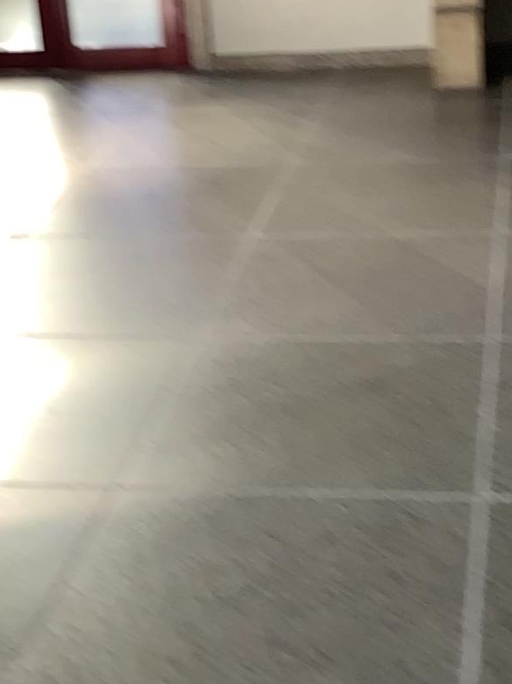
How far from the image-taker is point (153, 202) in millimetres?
4185

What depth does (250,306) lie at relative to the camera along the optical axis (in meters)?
3.42

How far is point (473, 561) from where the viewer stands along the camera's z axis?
7.75 feet

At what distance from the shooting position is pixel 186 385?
306 centimetres

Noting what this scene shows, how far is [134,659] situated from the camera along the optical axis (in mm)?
2204

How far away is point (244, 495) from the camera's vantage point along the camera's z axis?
8.63 ft

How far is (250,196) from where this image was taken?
4180 mm

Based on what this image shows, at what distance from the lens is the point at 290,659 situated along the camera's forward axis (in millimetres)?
2174

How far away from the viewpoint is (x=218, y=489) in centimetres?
266
